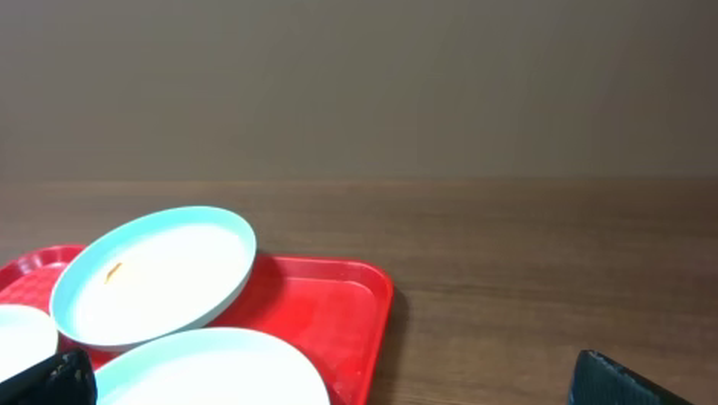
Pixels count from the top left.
1. distance camera the red tray at (355,304)
Answer in metres.
Approx. 0.402 m
2. The spot at pixel (442,370) is how far from the red tray at (355,304) in metres?
Approx. 0.094 m
3. Compare the depth of the plates at (153,277) and the spot at pixel (491,367). Which is farther?
The plates at (153,277)
4. Using depth, how far is the spot at pixel (141,350) from the plates at (153,277) in metres?
Approx. 0.120 m
